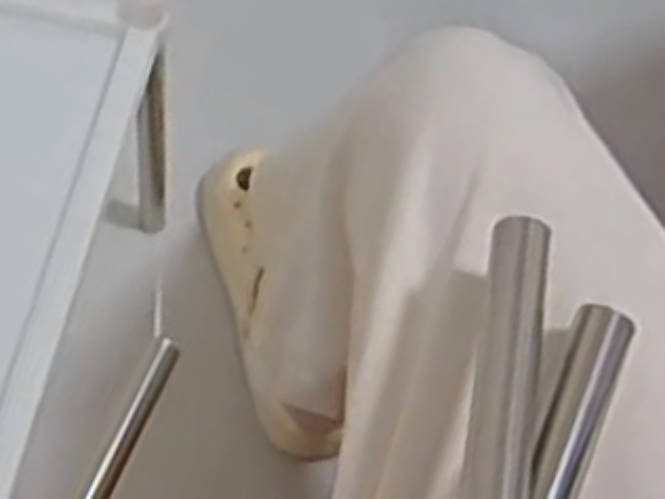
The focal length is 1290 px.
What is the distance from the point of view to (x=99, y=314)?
1024 millimetres

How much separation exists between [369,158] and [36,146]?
41.8cm

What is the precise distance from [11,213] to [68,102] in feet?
0.31

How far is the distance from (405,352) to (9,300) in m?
0.48

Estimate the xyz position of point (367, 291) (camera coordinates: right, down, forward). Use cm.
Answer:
(1.5, 1.9, 58.7)

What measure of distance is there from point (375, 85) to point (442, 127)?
5.9 centimetres

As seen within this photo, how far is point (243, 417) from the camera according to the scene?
1.05 m

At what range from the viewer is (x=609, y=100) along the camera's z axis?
1.22 m

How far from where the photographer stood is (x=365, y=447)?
54.6cm

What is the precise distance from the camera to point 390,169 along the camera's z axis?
0.59 m

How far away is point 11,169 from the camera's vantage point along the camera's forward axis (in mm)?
938

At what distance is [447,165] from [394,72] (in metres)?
0.07

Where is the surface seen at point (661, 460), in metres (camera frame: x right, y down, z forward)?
(0.114, 0.073, 0.476)

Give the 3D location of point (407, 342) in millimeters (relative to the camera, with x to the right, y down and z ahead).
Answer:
(30, 38, 545)

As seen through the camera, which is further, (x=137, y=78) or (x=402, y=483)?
(x=137, y=78)

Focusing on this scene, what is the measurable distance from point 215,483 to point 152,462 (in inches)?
2.13

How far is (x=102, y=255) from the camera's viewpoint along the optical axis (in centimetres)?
103.2

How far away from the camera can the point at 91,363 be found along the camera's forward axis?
1.01 meters

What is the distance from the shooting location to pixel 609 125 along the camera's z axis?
122.1 cm
